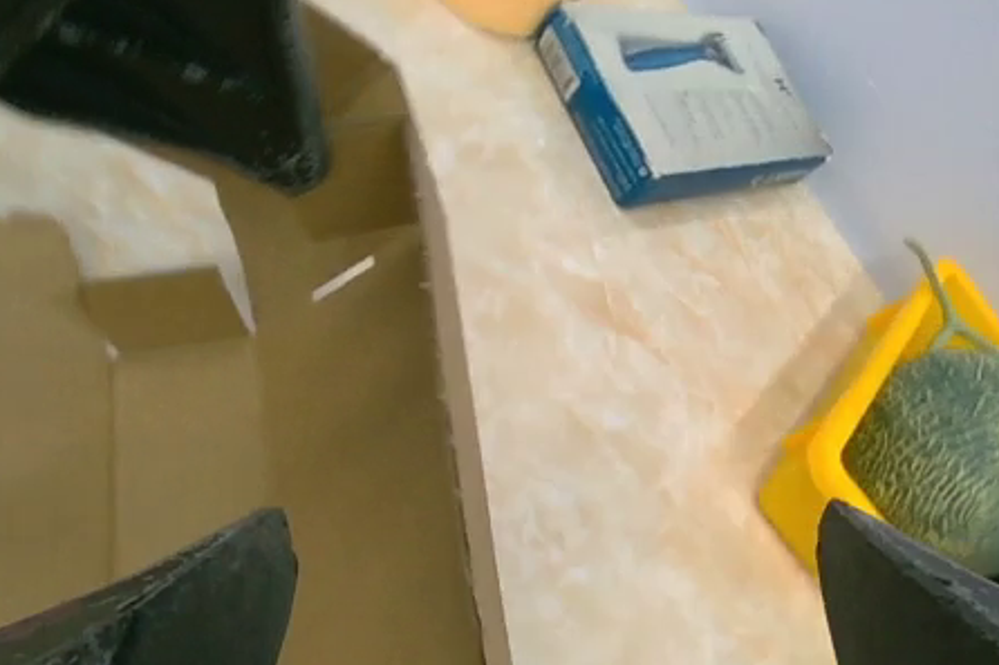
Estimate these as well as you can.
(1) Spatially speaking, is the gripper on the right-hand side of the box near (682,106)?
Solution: no
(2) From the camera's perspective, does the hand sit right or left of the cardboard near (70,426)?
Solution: right
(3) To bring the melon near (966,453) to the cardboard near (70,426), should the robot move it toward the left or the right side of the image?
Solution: left
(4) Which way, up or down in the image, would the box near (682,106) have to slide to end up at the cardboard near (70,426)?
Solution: down
